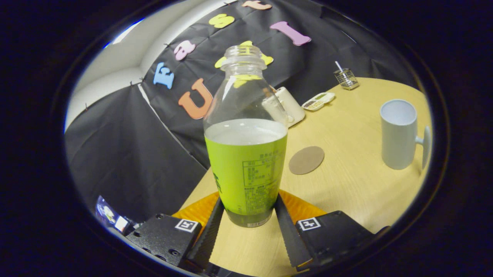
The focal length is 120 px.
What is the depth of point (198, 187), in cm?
60.5
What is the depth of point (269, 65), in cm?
64.0
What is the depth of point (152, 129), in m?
0.820
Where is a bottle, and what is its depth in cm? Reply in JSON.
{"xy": [245, 118], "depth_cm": 7.8}
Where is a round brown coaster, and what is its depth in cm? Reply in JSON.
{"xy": [307, 159], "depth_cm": 28.2}
